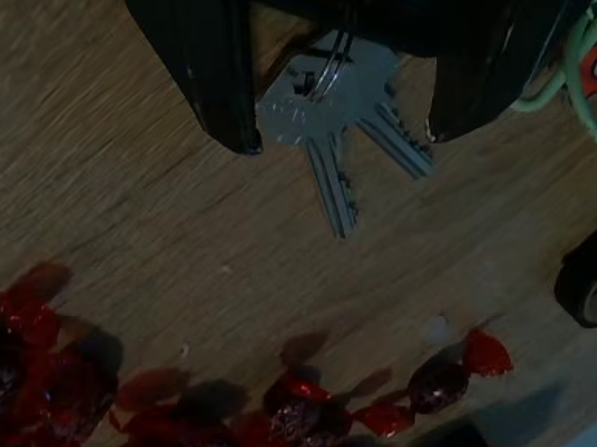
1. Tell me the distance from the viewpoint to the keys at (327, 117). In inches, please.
5.1 inches
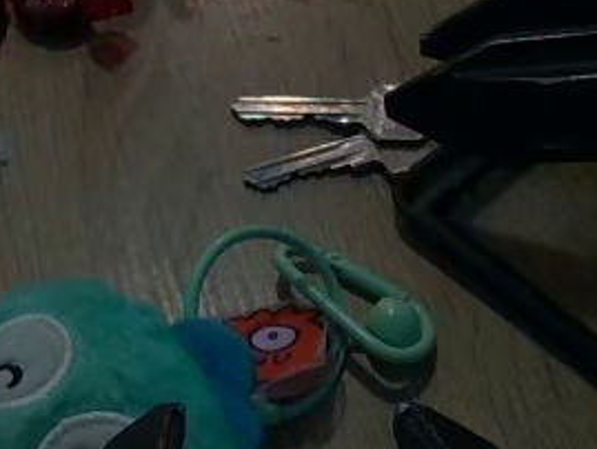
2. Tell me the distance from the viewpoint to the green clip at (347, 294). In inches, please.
8.3 inches
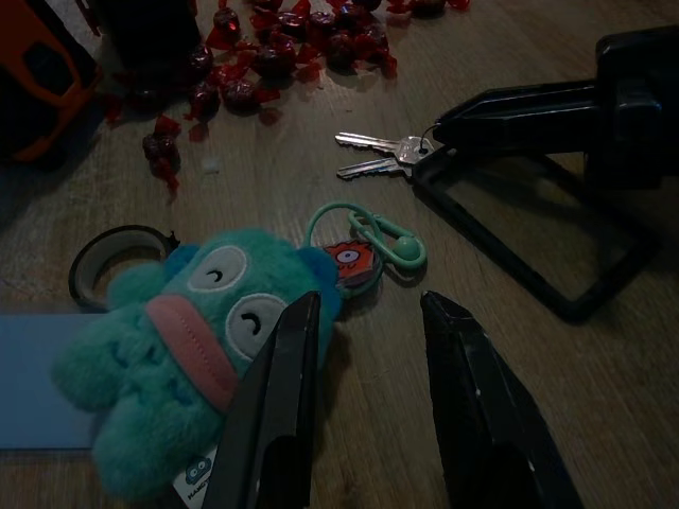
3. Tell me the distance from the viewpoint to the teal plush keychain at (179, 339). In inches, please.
5.5 inches
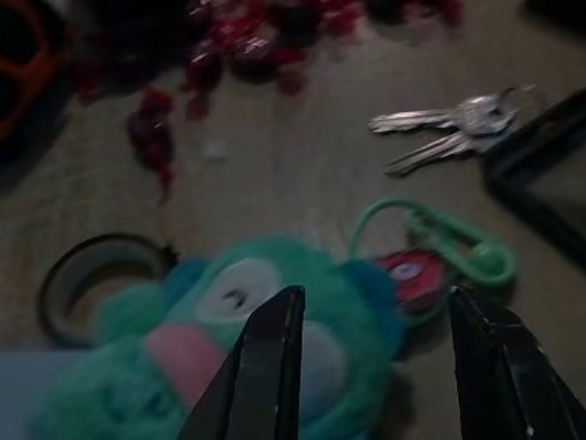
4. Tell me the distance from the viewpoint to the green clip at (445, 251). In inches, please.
8.0 inches
